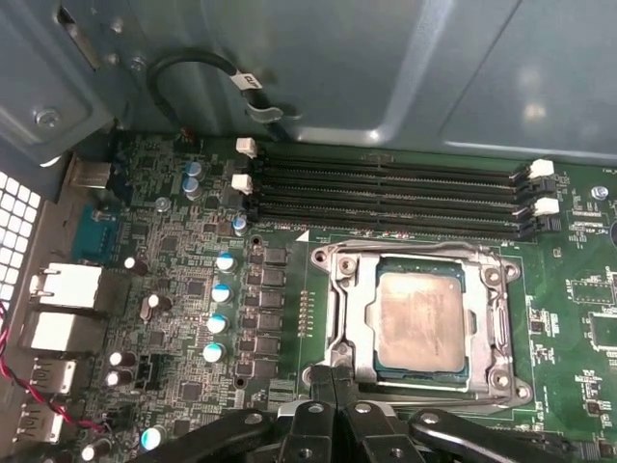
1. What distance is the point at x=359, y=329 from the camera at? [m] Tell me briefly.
0.172 m from the camera.
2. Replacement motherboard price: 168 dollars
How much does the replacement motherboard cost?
The replacement motherboard costs 168 dollars.
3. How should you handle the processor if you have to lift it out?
Gently, by its edges, without touching the contacts
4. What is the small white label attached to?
The black cable
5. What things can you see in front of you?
I can see a green circuit board with a processor in a metal socket frame, black memory slots, capacitors, ports and a black cable inside a metal case.
